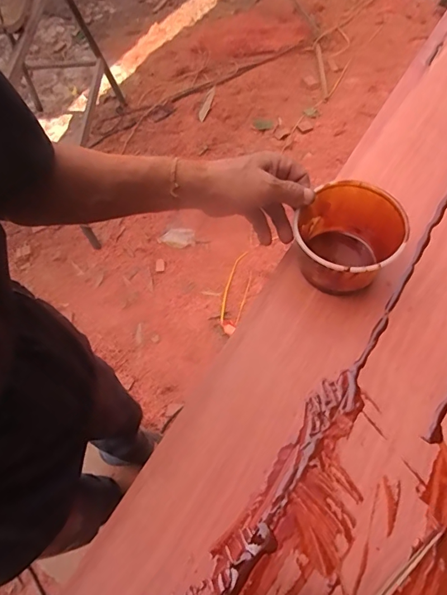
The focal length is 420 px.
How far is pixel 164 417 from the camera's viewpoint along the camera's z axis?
1.354m

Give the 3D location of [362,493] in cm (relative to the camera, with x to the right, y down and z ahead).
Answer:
(12.7, 17.9, 38.4)

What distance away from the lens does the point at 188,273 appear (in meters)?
1.616

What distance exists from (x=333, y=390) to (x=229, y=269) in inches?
47.80

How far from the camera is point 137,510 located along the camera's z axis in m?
0.379

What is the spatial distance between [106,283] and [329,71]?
164.2 centimetres

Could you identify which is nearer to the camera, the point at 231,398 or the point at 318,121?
the point at 231,398

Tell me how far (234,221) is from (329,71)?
115.5 centimetres

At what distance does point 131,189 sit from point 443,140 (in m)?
0.442

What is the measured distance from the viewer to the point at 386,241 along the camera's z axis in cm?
44.8

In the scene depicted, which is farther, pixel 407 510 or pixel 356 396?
pixel 356 396

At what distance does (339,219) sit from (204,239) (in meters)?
1.217

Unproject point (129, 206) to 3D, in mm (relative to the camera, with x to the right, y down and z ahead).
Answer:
(-97, -94, 436)

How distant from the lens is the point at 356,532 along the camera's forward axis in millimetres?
370

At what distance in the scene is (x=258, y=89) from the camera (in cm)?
212.9

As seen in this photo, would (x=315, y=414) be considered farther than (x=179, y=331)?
No

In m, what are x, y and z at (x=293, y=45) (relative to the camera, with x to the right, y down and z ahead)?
(0.392, -1.410, 2.351)

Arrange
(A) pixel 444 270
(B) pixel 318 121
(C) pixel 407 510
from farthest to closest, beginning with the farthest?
(B) pixel 318 121
(A) pixel 444 270
(C) pixel 407 510

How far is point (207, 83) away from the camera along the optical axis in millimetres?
2141

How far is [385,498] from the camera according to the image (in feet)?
1.252

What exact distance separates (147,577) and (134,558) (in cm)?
1.8

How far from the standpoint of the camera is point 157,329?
151.8cm

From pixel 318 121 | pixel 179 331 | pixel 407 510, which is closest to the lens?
pixel 407 510
